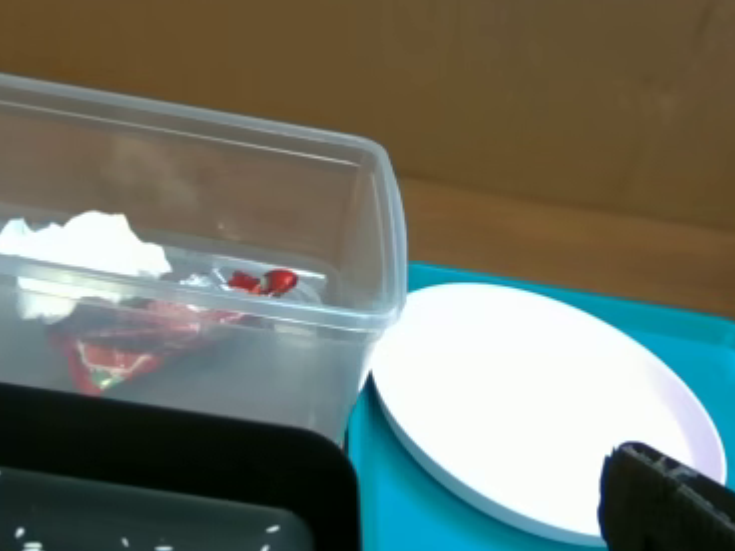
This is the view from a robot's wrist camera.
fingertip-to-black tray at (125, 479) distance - 21 cm.
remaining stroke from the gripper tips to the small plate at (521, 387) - 22 cm.
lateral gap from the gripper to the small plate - Right 13 cm.
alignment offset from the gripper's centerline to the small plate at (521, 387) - Right 13 cm and down 17 cm.
